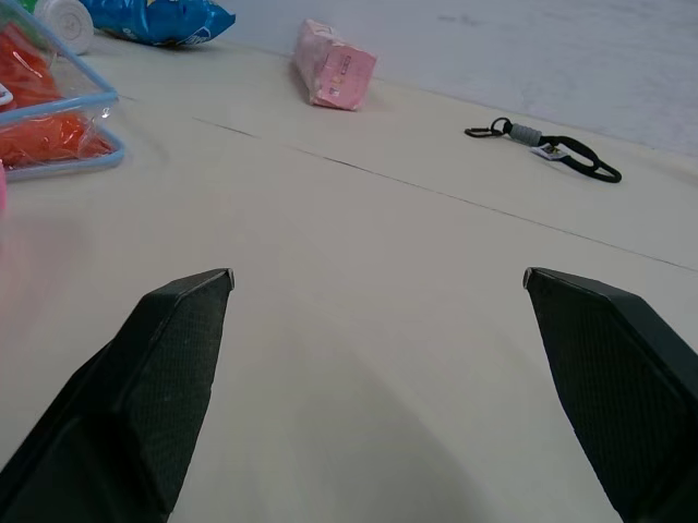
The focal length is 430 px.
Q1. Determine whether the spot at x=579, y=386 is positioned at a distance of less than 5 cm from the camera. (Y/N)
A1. N

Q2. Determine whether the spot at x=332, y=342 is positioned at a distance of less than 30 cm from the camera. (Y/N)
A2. Y

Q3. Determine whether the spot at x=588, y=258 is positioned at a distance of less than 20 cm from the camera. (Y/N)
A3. N

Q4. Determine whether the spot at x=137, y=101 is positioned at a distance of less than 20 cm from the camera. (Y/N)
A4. N

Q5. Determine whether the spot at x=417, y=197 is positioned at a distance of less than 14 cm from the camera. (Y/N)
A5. N

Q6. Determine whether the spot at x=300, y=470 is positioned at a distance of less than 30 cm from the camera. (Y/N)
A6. Y

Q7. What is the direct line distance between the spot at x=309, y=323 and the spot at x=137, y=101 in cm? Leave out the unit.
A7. 31.6

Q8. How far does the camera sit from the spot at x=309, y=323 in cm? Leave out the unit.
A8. 16.0

